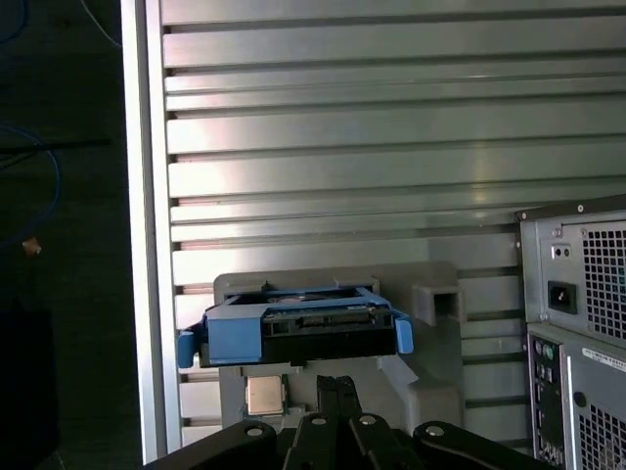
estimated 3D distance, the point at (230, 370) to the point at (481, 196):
27.6 centimeters.
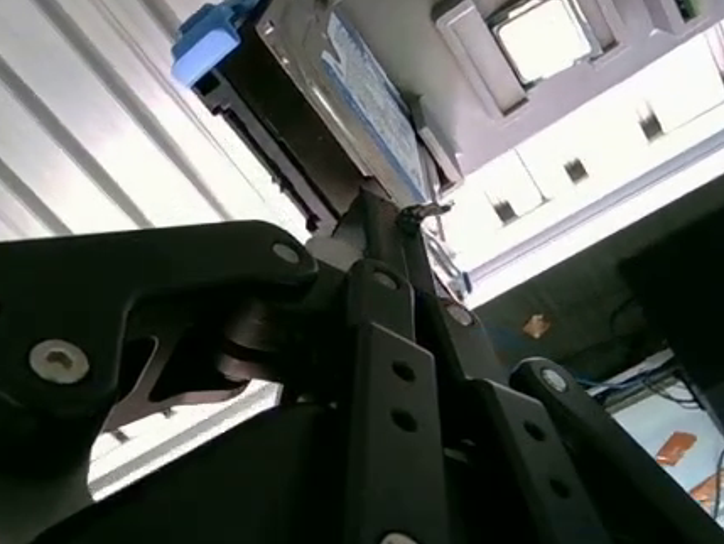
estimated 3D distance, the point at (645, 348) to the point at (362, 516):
141.1 centimeters.
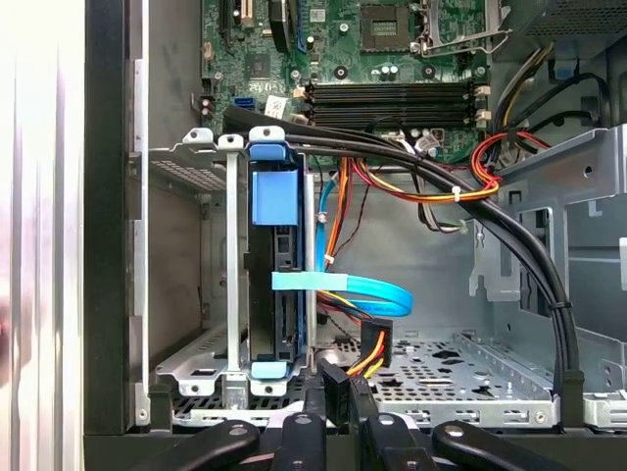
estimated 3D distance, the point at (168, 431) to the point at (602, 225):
23.6 centimeters.
